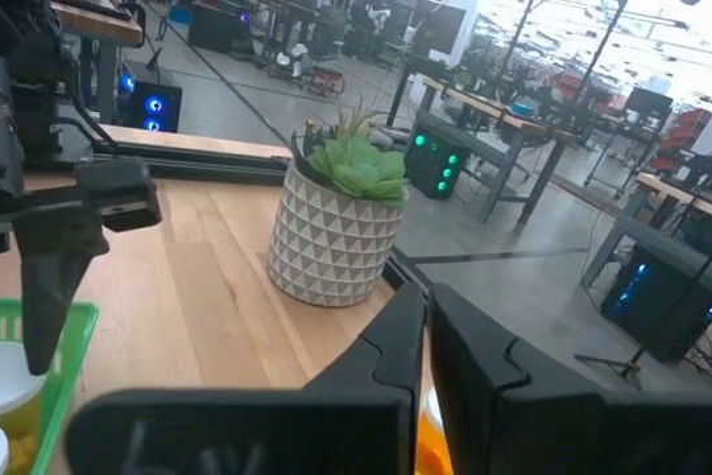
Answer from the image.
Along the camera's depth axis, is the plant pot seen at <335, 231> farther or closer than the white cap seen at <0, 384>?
Farther.

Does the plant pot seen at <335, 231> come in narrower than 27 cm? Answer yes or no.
Yes.

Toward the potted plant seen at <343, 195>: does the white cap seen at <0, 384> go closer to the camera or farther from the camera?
Farther.

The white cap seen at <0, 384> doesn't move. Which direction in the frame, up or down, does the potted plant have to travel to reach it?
Down.

